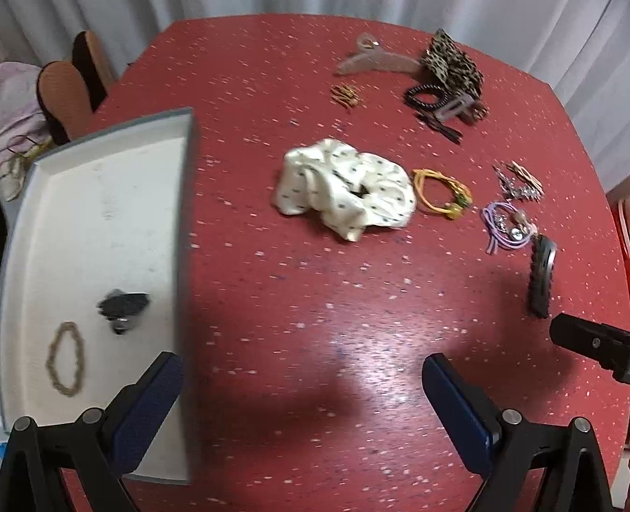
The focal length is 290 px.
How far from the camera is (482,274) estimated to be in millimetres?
217

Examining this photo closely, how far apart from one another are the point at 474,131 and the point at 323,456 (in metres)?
0.354

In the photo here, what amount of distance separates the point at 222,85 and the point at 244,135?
97mm

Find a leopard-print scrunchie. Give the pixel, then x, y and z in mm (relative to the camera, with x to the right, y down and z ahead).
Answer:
(453, 63), at (179, -249, 282)

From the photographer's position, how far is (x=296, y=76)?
290 mm

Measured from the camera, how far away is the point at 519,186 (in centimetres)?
25.6

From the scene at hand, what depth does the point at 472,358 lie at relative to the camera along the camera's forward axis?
0.193 m

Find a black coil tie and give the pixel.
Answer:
(428, 94)

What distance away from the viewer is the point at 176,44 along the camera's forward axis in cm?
32.5

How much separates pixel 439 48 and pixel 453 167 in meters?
0.203

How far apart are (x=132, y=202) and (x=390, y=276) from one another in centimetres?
22.6

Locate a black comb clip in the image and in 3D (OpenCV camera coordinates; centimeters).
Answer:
[541,274], at (21.6, 1.4, 21.3)

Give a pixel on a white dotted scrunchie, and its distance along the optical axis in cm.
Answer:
(343, 187), 17.9 cm

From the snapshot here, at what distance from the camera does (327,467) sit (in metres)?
0.161

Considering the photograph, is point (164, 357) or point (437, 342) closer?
point (164, 357)

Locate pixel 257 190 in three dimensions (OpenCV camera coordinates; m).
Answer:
(-0.047, -0.054, 0.231)

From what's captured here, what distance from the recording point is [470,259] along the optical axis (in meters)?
0.221

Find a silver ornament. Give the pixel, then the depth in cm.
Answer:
(517, 183), 25.8 cm

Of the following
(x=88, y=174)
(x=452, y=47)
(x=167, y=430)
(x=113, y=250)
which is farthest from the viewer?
(x=452, y=47)

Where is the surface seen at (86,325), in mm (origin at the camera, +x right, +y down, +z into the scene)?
(-186, 53, 177)

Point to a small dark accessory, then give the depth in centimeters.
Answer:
[124, 307], 17.0 centimeters

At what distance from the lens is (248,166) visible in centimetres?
23.9

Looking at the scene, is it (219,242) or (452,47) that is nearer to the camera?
(219,242)
